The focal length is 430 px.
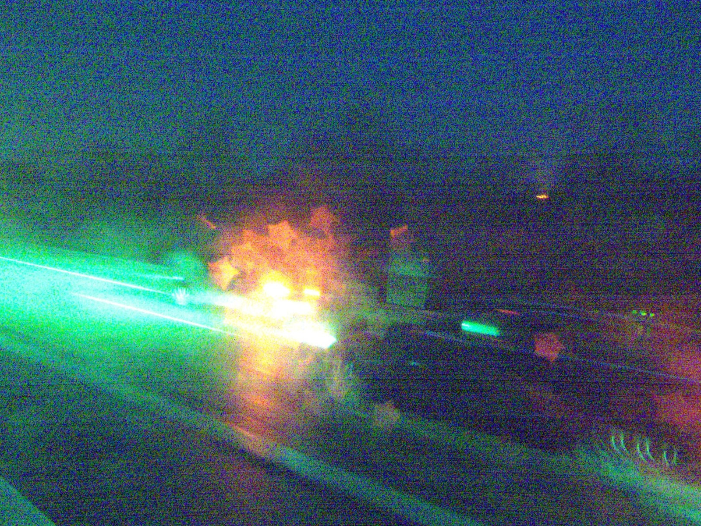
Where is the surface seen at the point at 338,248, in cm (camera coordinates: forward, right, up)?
(2709, -75, 85)

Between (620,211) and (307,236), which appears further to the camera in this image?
(307,236)

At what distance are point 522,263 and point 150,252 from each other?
2560cm

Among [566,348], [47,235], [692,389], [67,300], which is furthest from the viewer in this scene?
[47,235]

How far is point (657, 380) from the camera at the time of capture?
331cm

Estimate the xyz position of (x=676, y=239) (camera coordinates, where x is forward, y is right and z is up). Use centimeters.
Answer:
(1850, 1448, 99)

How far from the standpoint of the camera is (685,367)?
10.9 ft

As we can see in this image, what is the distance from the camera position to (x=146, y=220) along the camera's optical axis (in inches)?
1395

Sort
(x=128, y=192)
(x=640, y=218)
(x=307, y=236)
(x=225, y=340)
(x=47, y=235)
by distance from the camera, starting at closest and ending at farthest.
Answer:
(x=225, y=340) → (x=640, y=218) → (x=307, y=236) → (x=128, y=192) → (x=47, y=235)

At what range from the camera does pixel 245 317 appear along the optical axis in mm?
11538

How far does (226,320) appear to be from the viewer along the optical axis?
36.2 feet

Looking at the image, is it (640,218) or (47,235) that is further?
(47,235)

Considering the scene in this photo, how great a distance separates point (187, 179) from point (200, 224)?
2.97 m

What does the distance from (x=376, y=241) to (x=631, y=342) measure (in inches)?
755

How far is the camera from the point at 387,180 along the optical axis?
70.1ft

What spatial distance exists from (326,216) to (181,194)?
10557 millimetres

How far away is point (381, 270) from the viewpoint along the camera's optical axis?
26005 mm

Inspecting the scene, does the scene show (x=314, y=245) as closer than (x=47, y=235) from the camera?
Yes

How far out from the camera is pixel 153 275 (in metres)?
23.3

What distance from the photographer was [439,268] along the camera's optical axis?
784 inches

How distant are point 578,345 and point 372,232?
58.2 feet

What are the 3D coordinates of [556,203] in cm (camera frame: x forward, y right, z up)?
(1876, 910, 255)

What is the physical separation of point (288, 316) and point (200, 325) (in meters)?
2.01
